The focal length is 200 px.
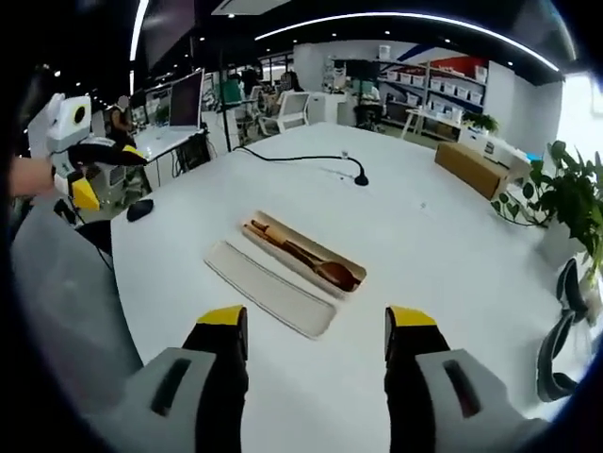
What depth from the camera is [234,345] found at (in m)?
0.07

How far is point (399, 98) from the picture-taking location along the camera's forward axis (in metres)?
4.61

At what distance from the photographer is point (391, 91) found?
4.64 m

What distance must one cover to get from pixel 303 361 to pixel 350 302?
10.3 cm

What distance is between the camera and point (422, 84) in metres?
3.90

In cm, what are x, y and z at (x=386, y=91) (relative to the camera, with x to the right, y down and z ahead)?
(224.0, -385.9, 473.4)

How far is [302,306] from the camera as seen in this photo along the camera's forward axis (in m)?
0.25

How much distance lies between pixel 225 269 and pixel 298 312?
13.9cm

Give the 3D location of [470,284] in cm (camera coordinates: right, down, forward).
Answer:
(27.7, 11.2, 25.2)

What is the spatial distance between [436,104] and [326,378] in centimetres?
600.3

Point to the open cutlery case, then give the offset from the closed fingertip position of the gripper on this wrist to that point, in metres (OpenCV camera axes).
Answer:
(307, 253), offset (-0.018, -0.004, 0.178)

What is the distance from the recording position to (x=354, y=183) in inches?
19.94

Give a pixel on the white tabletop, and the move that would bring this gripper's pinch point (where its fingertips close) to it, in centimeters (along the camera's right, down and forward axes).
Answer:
(443,237), offset (26.0, -2.0, 21.9)

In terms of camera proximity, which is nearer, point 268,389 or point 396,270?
point 268,389

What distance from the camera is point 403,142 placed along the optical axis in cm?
83.9

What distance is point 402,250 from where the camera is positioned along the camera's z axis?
1.066ft

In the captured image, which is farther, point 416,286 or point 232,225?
point 232,225

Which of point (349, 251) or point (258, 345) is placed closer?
point (258, 345)

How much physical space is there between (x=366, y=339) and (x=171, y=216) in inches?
19.30
